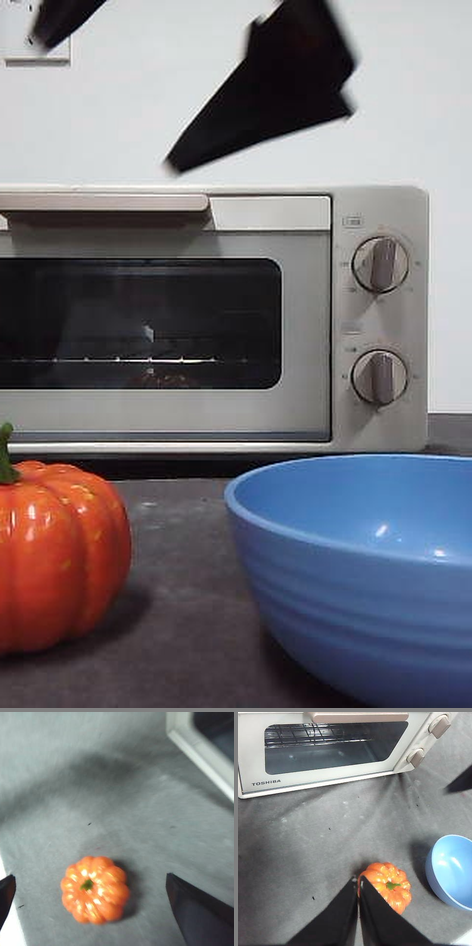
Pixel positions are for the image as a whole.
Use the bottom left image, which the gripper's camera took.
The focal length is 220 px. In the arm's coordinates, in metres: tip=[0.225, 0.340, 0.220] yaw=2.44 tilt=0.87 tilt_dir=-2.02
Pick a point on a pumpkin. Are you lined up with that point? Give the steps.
Pumpkin: pixel (95, 888)
Spot straight below the gripper: (131, 913)
Offset right in the image ≈ -0.034 m
Offset up in the image ≈ 0.023 m
Image right, in the arm's axes = (cos(yaw), sin(yaw)) = (cos(2.44), sin(2.44)) = (-0.764, 0.645)
Image up, in the arm's axes = (-sin(yaw), cos(yaw)) = (-0.645, -0.764)
Move = offset right × image right + offset up × image up = -0.034 × (-0.764, 0.645) + 0.023 × (-0.645, -0.764) = (0.011, -0.040) m
New position = tip + move = (0.225, 0.340) + (0.011, -0.040) = (0.236, 0.300) m
Distance to move = √(0.011² + (-0.040)²) = 0.041 m
Lined up (within 0.02 m)? 0.041 ≥ 0.02, so no
